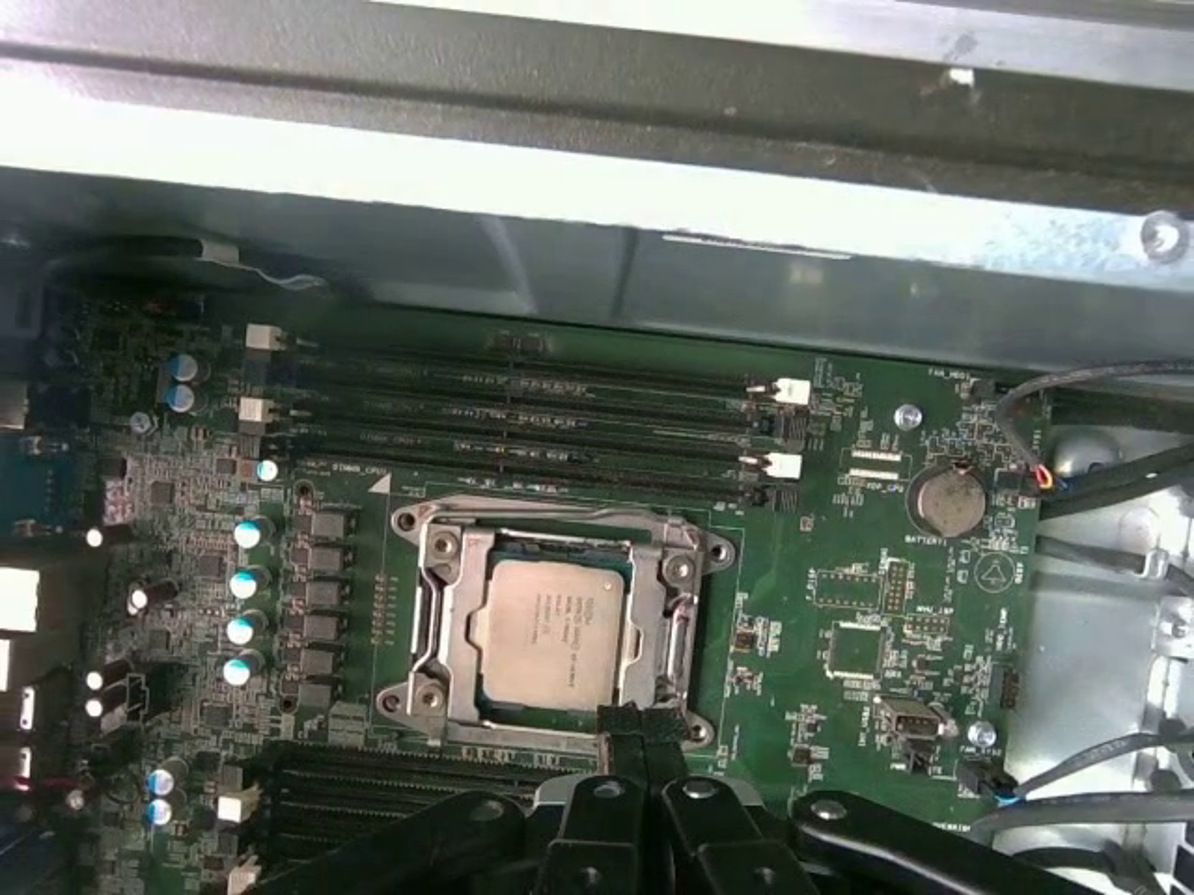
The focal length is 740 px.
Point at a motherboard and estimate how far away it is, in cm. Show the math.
Pixel: (400, 539)
Edges: (96, 587), (1027, 587)
Size in the image = 1027 - 96 = 931 px
Real size ~ 28.9 cm
Depth = focal length * real size / size in the image = 740 * 28.9 / 931 = 23.0 cm
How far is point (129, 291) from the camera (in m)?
0.222
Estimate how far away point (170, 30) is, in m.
0.071
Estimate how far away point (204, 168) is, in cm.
7.2
